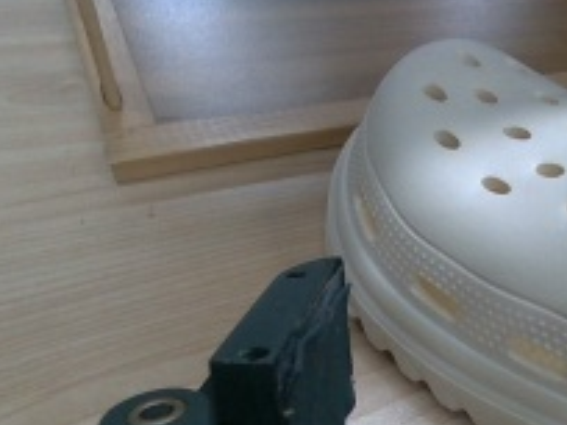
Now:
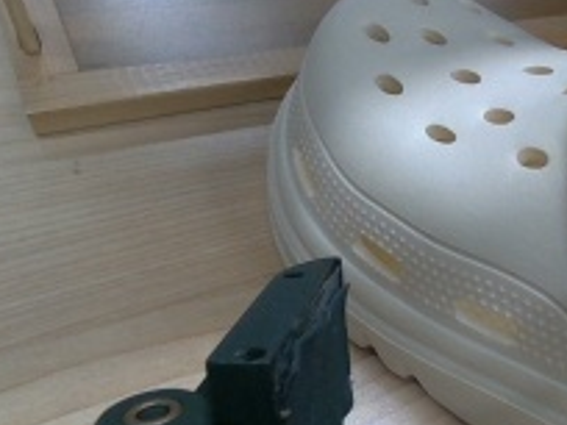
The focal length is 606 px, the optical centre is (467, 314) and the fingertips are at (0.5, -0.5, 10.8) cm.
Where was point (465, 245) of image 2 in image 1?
[519, 288]
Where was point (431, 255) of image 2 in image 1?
[487, 297]
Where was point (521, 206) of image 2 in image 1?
out of view
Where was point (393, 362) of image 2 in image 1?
[444, 396]
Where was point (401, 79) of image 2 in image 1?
[457, 134]
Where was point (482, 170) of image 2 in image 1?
[535, 219]
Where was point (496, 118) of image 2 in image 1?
[547, 171]
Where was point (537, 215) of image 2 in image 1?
out of view
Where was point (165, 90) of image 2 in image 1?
[233, 140]
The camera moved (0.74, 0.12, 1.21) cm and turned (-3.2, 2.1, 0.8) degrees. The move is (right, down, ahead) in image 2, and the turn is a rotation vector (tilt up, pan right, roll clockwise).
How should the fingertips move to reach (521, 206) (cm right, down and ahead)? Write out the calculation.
Same point in image 1: out of view, so can't triangulate
Depth by eye ~ 14.8 cm
Right of the camera = (x - centre x) * depth / focal length = (521 - 467) * 14.8 / 606 = 1.3 cm
Down from the camera = (y - centre y) * depth / focal length = (206 - 314) * 14.8 / 606 = -2.6 cm
From the fingertips = (right, down, depth) - fingertips = (1.3, -2.6, 14.8) - (0.5, -0.5, 10.8) = (0.8, -2.1, 4.0) cm
Between the fingers? no
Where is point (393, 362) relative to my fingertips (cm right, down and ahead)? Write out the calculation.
Same point in image 1: (444, 396)
Lens distortion: small
Without the rotation = (444, 396) rotated by (3.2, -2.1, -0.8) degrees = (423, 362)
Shift in x = 423 - 393 = 30 px
Pixels from centre = 423 - 467 = -44 px
Depth = (focal length * move right - pixels from centre * move ahead) / shift = (606 * 0.74 - (-44) * 1.21) / 30 = (448.44 - (-53.24)) / 30 = 501.68 / 30 = 16.7 cm
Right of the camera = (x - centre x) * depth / focal length = (393 - 467) * 16.7 / 606 = -2.0 cm
Down from the camera = (y - centre y) * depth / focal length = (362 - 314) * 16.7 / 606 = 1.3 cm
From the fingertips = (right, down, depth) - fingertips = (-2.0, 1.3, 16.7) - (0.5, -0.5, 10.8) = (-2.5, 1.8, 5.9) cm
Between the fingers? no
